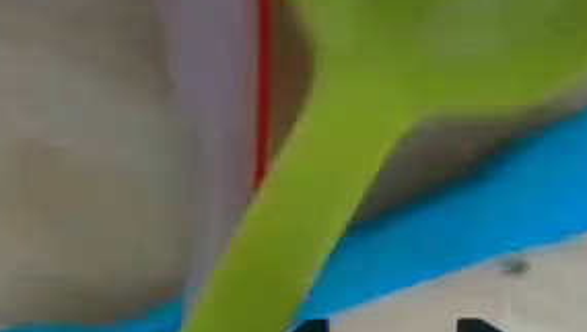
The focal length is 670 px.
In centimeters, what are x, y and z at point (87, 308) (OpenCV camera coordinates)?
(-4.3, 3.0, 14.0)

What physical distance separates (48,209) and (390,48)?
7.1cm

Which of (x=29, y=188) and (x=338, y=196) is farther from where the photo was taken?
(x=29, y=188)

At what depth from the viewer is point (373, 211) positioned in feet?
0.395

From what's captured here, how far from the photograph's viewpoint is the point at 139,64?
11.2 centimetres

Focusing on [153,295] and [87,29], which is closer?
[87,29]

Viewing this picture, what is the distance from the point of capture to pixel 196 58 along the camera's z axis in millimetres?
107

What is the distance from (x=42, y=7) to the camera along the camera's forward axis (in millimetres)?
109

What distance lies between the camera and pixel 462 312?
0.436ft

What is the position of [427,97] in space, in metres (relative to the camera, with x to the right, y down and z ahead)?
(0.020, -0.010, 0.098)

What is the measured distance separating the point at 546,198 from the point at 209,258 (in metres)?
0.063

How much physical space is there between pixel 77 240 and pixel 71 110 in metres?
0.028

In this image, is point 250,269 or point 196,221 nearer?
point 250,269

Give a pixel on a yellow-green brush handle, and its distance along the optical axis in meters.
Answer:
(347, 184), 0.099 meters

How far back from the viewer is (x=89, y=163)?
122 mm

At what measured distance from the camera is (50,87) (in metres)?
0.116

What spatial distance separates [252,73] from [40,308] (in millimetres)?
72

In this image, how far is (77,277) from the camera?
0.446 feet
